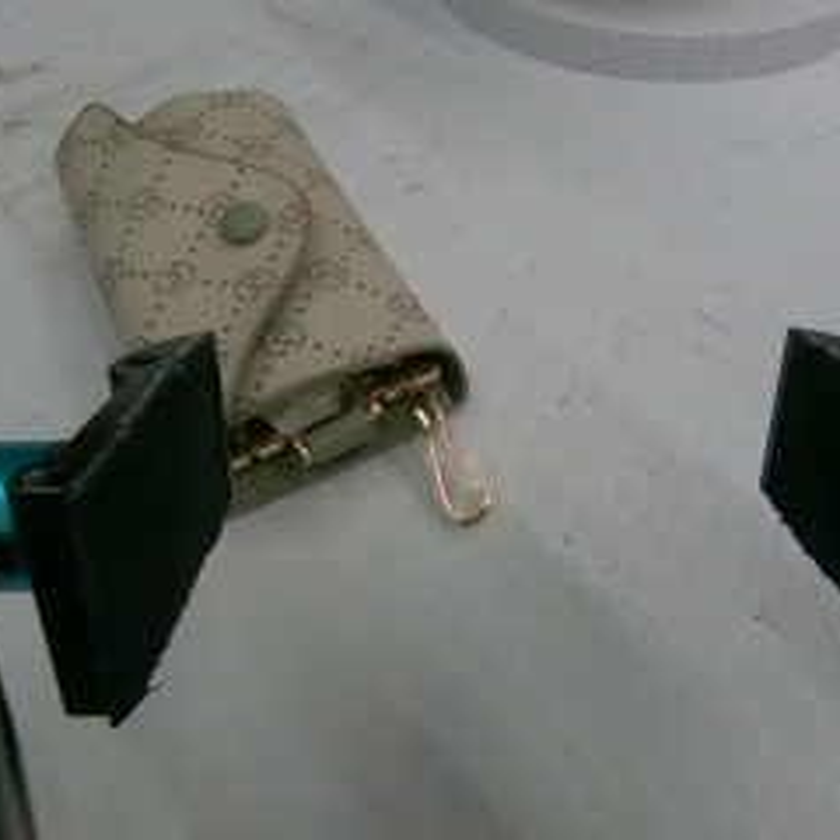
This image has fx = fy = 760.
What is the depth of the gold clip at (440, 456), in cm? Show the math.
Actual size ≈ 2.6 cm
Edge pixels: (417, 415), (478, 521)
Size in pixels = √((478 − 417)² + (521 − 415)²) = 122 px
Depth = focal length × actual size / size in pixels = 760 × 2.6 / 122 = 16.2 cm
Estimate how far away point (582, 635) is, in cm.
13.8
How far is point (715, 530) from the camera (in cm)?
15.0
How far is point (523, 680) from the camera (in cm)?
13.4
